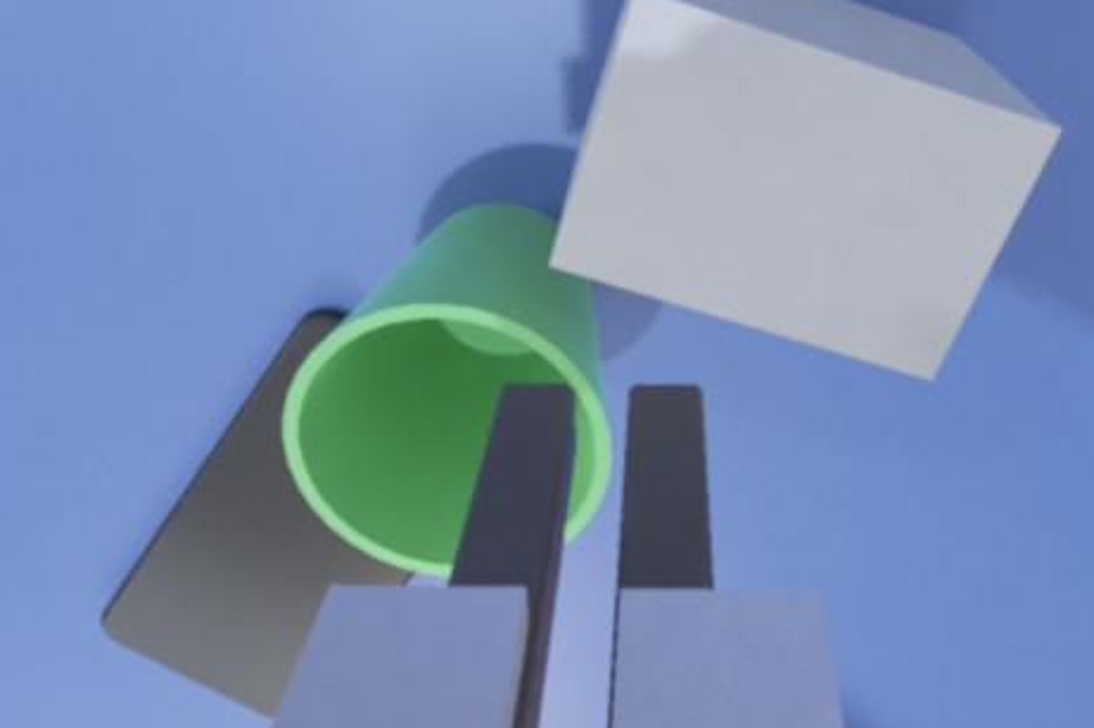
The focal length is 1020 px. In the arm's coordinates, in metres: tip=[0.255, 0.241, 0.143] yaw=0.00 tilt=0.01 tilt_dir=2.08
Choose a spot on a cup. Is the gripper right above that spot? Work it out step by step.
Cup: pixel (440, 385)
Going straight down, the gripper lands at: (629, 172)
Offset right in the picture ~ -0.050 m
Offset up in the picture ~ -0.052 m
Picture right, in the arm's axes = (cos(yaw), sin(yaw)) = (cos(0.00), sin(0.00)) = (1.000, 0.000)
Picture up, in the arm's axes = (-sin(yaw), cos(yaw)) = (0.000, 1.000)
Move = offset right * picture right + offset up * picture up = -0.050 * (1.000, 0.000) + (-0.052) * (0.000, 1.000) = (-0.050, -0.052) m
New position = tip + move = (0.255, 0.241) + (-0.050, -0.052) = (0.205, 0.189) m
Distance to move = sqrt((-0.050)**2 + (-0.052)**2) = 0.072 m
Lined up (within 0.02 m)? 0.072 >= 0.02, so no
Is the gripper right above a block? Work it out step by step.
Block: pixel (796, 162)
Going straight down, the gripper lands at: (629, 172)
Offset right in the picture ~ 0.034 m
Offset up in the picture ~ 0.029 m
Picture right, in the arm's axes = (cos(yaw), sin(yaw)) = (cos(0.00), sin(0.00)) = (1.000, 0.000)
Picture up, in the arm's axes = (-sin(yaw), cos(yaw)) = (0.000, 1.000)
Move = offset right * picture right + offset up * picture up = 0.034 * (1.000, 0.000) + 0.029 * (0.000, 1.000) = (0.034, 0.029) m
New position = tip + move = (0.255, 0.241) + (0.034, 0.029) = (0.289, 0.270) m
Distance to move = sqrt(0.034**2 + 0.029**2) = 0.045 m
Lined up (within 0.02 m)? 0.045 >= 0.02, so no
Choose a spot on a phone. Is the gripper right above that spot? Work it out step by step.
Phone: pixel (243, 553)
Going straight down, the gripper lands at: (629, 172)
Offset right in the picture ~ -0.121 m
Offset up in the picture ~ -0.124 m
Picture right, in the arm's axes = (cos(yaw), sin(yaw)) = (cos(0.00), sin(0.00)) = (1.000, 0.000)
Picture up, in the arm's axes = (-sin(yaw), cos(yaw)) = (0.000, 1.000)
Move = offset right * picture right + offset up * picture up = -0.121 * (1.000, 0.000) + (-0.124) * (0.000, 1.000) = (-0.121, -0.124) m
New position = tip + move = (0.255, 0.241) + (-0.121, -0.124) = (0.134, 0.117) m
Distance to move = sqrt((-0.121)**2 + (-0.124)**2) = 0.173 m
Lined up (within 0.02 m)? 0.173 >= 0.02, so no
